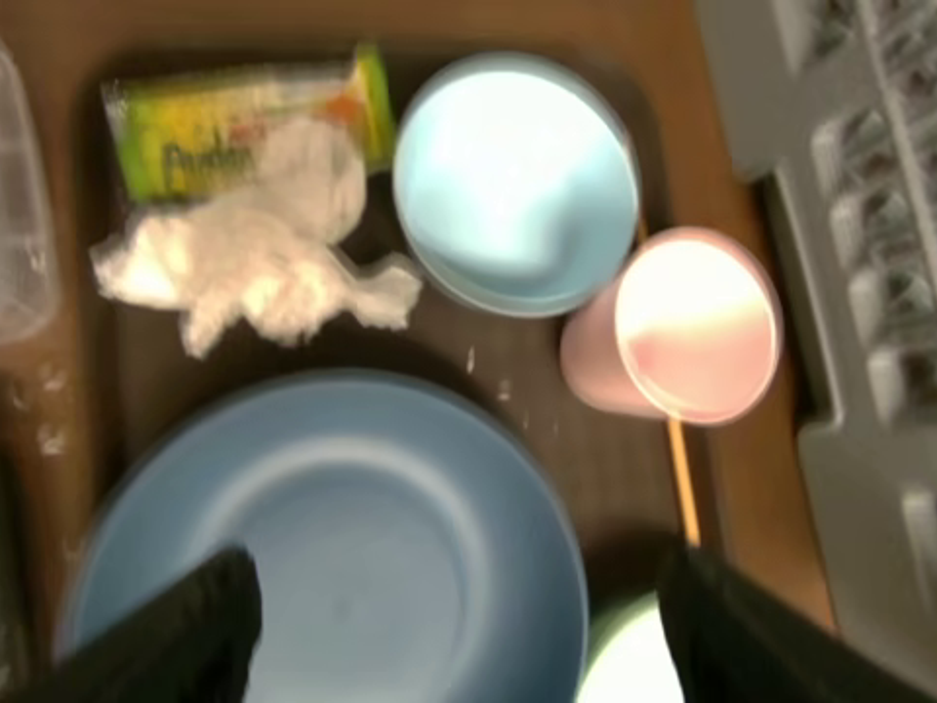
The brown serving tray at pixel <600, 452> and the large dark blue plate at pixel <383, 498> differ in distance from the gripper's fingertips, and the farther object is the brown serving tray.
Measured against the large dark blue plate at pixel <383, 498>, the yellow-green snack wrapper falls to the left in the image.
The vertical direction in the picture that takes the yellow-green snack wrapper to the brown serving tray at pixel <600, 452> is down.
